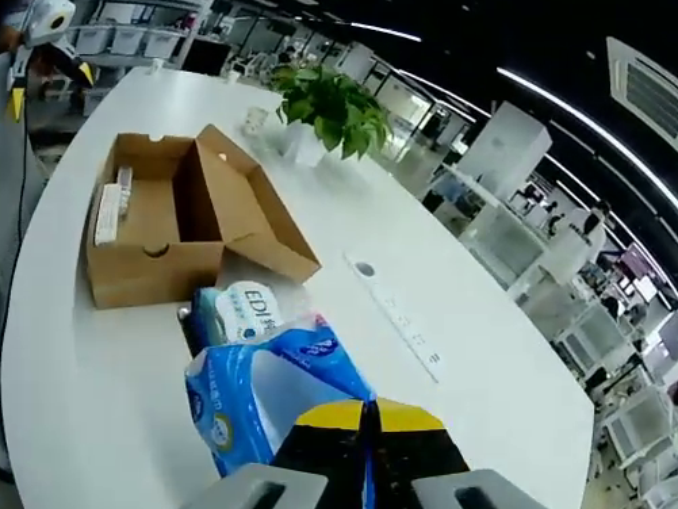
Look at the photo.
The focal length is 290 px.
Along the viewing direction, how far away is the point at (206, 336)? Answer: approximately 0.252 m
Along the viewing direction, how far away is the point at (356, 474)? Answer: approximately 0.059 m
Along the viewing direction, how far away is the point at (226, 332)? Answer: approximately 0.231 m
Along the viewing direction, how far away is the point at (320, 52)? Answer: approximately 5.663 m
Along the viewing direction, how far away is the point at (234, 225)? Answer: approximately 0.344 m
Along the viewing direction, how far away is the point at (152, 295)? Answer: approximately 0.268 m
